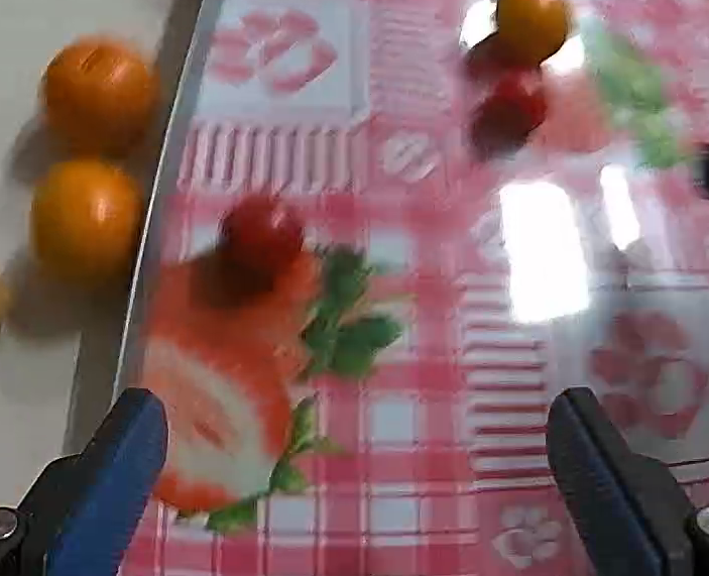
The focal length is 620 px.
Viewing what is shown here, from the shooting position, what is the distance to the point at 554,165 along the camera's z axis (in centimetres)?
21.1

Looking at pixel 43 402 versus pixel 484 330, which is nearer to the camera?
pixel 43 402

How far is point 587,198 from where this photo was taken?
0.678 feet

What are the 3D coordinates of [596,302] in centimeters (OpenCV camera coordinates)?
(7.9, 0.5, 19.1)

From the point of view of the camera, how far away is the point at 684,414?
0.585 ft

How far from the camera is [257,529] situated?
0.154 metres

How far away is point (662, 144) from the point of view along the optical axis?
22.2cm

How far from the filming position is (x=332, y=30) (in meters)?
0.224

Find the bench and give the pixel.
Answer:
(574, 316)

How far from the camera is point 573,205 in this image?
20.5 centimetres

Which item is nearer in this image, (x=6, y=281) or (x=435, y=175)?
(x=6, y=281)

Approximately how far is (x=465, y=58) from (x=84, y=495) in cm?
20.5

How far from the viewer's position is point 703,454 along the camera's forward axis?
0.567 ft

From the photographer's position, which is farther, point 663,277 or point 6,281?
point 663,277

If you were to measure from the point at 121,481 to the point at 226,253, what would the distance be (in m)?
0.100

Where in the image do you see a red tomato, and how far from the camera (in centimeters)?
[259,233], 16.8 centimeters

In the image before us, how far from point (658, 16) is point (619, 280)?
157 mm

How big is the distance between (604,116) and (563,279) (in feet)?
0.257

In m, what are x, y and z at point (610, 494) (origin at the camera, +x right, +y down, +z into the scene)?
(0.038, 0.031, 0.083)
